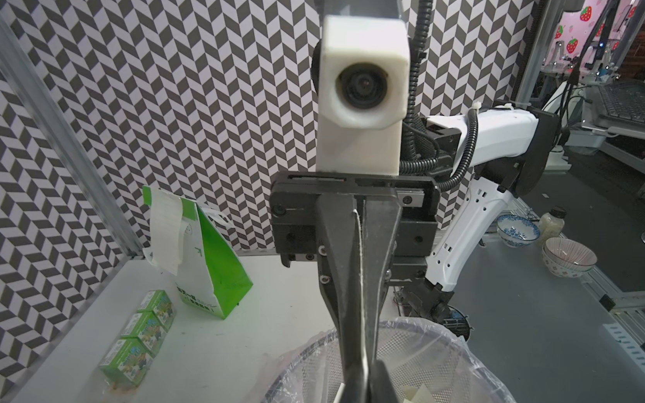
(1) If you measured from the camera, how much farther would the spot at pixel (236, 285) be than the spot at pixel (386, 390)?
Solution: 53 cm
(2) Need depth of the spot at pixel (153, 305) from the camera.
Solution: 53 cm
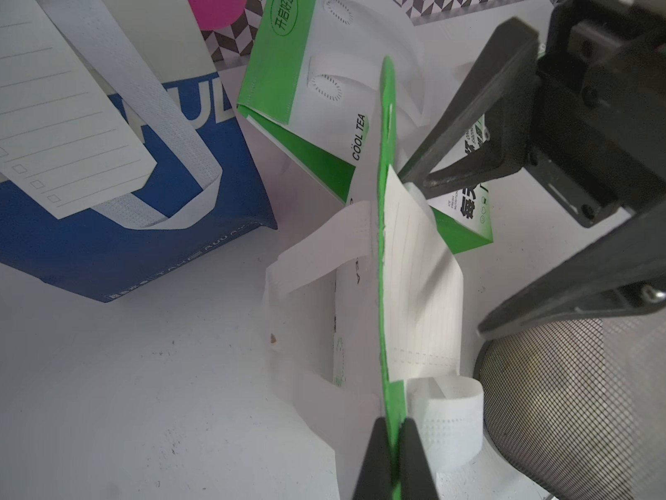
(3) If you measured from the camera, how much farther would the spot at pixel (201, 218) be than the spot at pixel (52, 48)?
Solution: 13 cm
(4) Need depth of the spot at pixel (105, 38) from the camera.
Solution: 16 cm
